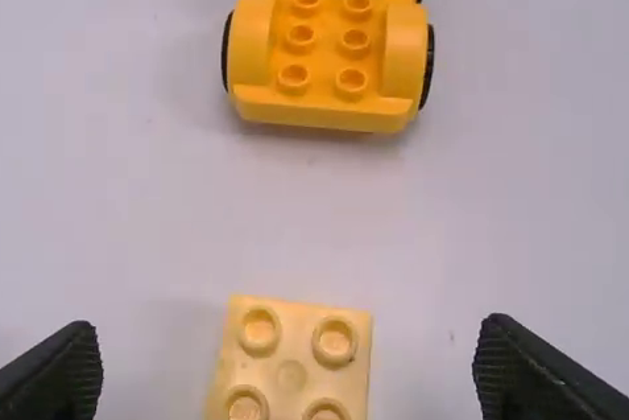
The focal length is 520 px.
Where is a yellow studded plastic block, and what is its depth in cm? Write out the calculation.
Position in the image: (285, 408)
Endpoints: (214, 384), (366, 393)
Span in pixels = sqrt((366 - 214)^2 + (393 - 384)^2) = 152 px
Actual span ≈ 3.1 cm
Depth = focal length * actual span / span in pixels = 520 * 3.1 / 152 = 10.6 cm
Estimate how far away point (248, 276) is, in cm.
13.9
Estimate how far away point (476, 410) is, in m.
0.120
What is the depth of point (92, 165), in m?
0.159
